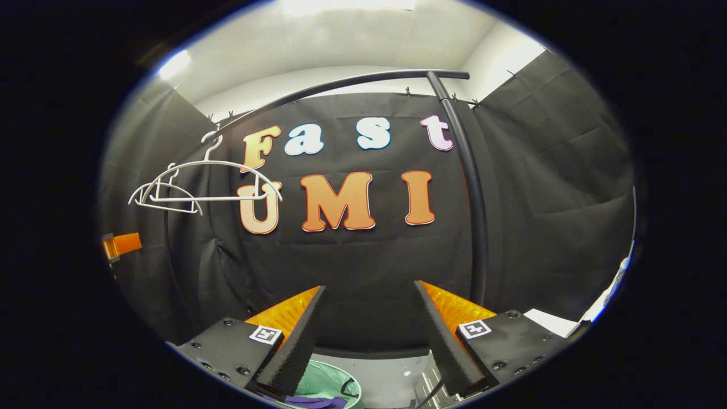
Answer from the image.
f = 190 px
- closer: the rail at (341,84) or the spot at pixel (473,100): rail at (341,84)
- Euclidean distance the spot at pixel (318,158) to the rail at (341,84) (inches): 27.7
- the spot at pixel (254,149) camera depth (inches): 36.5
- the spot at pixel (362,339) depth (from camera) (inches): 33.6
- est. distance the spot at pixel (413,112) to the spot at pixel (473,100) (inches): 21.6
- range to the spot at pixel (318,158) (inches): 36.2
- estimated depth of the spot at pixel (401,316) (inches): 34.0
